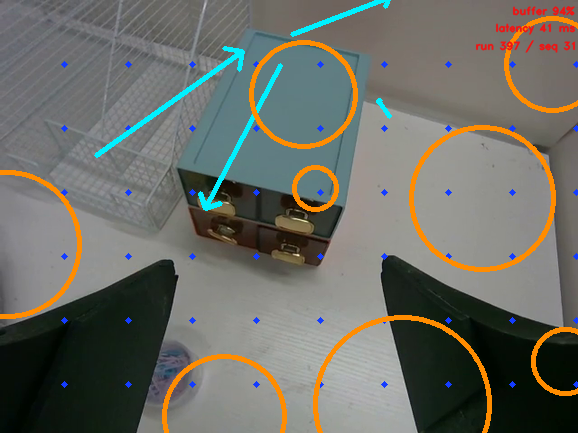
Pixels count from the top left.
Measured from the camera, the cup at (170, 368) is 340 mm away.
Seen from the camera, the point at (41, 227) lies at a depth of 448 mm.
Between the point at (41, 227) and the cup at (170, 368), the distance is 264 mm.
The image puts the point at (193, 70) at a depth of 613 mm.
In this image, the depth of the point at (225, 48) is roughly 632 mm.
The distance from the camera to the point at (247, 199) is 354 mm.
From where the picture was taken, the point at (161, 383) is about 333 mm away.
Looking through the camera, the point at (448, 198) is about 527 mm away.
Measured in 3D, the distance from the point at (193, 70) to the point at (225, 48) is 73 mm.
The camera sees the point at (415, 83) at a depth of 593 mm.
